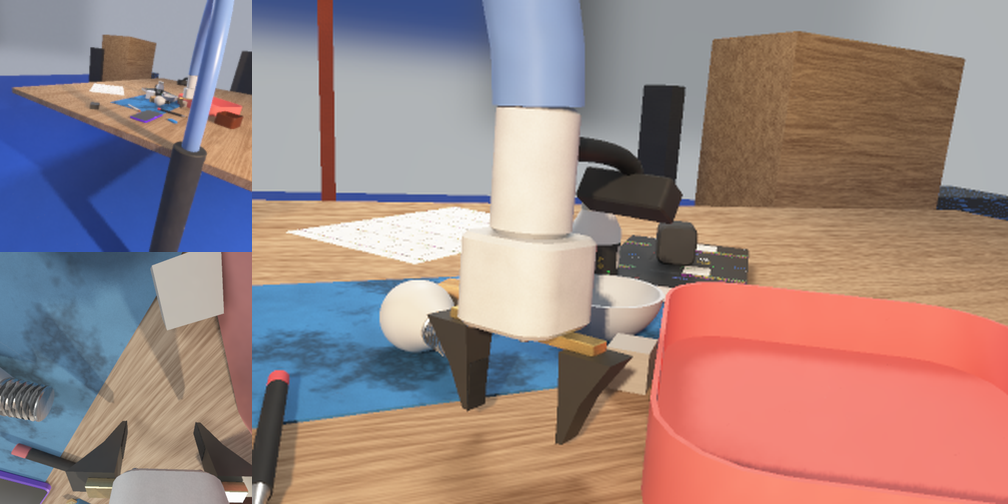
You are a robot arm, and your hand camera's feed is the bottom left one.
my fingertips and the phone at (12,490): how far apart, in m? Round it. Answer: 0.23 m
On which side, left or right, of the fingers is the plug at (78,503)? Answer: left
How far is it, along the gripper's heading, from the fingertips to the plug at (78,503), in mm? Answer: 15 mm
